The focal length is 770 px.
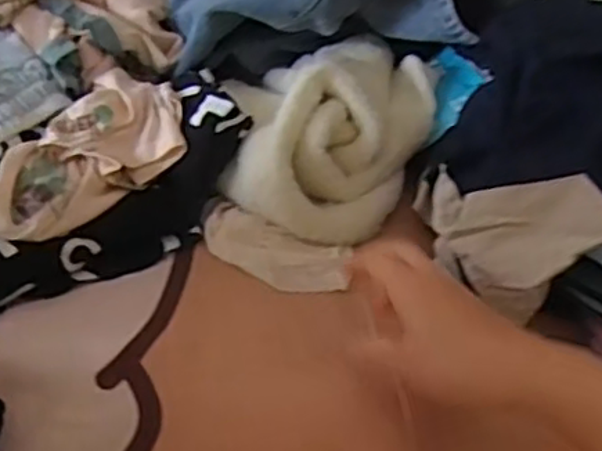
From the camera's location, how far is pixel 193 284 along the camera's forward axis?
55.3 centimetres

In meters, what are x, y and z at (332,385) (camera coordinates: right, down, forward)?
(0.020, 0.101, 0.491)

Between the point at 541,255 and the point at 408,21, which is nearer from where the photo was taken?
the point at 541,255

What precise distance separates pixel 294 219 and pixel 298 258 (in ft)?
0.10

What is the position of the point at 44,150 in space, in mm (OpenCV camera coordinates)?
(-194, -57, 587)

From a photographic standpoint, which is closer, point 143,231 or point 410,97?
point 143,231

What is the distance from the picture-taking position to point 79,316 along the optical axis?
520mm

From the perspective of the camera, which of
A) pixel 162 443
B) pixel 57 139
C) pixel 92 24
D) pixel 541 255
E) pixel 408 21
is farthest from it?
pixel 408 21

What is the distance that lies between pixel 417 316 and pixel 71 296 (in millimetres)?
248

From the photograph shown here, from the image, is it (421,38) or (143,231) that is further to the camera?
(421,38)

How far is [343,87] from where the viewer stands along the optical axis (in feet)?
2.05

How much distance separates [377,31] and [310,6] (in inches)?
4.07

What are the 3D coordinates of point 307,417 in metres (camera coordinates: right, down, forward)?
(0.004, 0.116, 0.469)

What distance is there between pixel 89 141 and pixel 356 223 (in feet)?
0.70

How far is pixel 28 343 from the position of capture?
489 mm

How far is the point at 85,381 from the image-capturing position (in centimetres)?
47.4

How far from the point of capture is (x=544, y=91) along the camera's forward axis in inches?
20.83

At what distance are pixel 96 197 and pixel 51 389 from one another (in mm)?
160

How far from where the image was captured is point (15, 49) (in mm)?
642

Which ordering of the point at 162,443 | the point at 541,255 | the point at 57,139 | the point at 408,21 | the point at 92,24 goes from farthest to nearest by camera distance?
the point at 408,21 → the point at 92,24 → the point at 57,139 → the point at 541,255 → the point at 162,443

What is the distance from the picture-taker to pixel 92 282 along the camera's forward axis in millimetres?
551

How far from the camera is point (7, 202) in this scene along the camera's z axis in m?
0.53

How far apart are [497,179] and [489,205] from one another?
0.02 m
